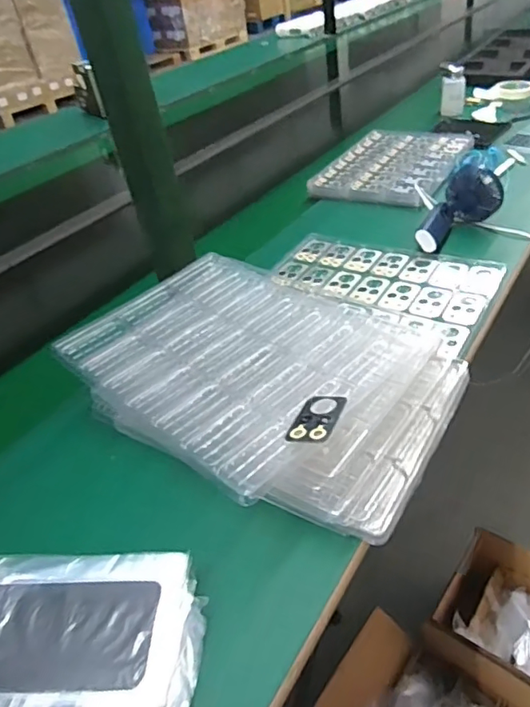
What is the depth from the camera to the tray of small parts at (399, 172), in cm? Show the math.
Edge pixels: (308, 196), (473, 138)
Physical size across the view ≈ 34.4 cm
Apparent size = sqrt((473 - 308)^2 + (196 - 138)^2) = 175 px
Focal length ≈ 540 px
Distance from the camera = focal length * physical size / apparent size = 540 * 34.4 / 175 = 106.1 cm
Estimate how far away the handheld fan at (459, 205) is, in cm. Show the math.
Edge pixels: (419, 248), (494, 173)
Physical size across the view ≈ 16.3 cm
Apparent size = sqrt((494 - 419)^2 + (248 - 173)^2) = 106 px
Distance from the camera = focal length * physical size / apparent size = 540 * 16.3 / 106 = 83.0 cm
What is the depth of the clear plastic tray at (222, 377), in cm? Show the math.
Edge pixels: (55, 351), (436, 341)
Physical size across the view ≈ 39.6 cm
Apparent size = sqrt((436 - 55)^2 + (351 - 341)^2) = 381 px
Distance from the camera = focal length * physical size / apparent size = 540 * 39.6 / 381 = 56.1 cm
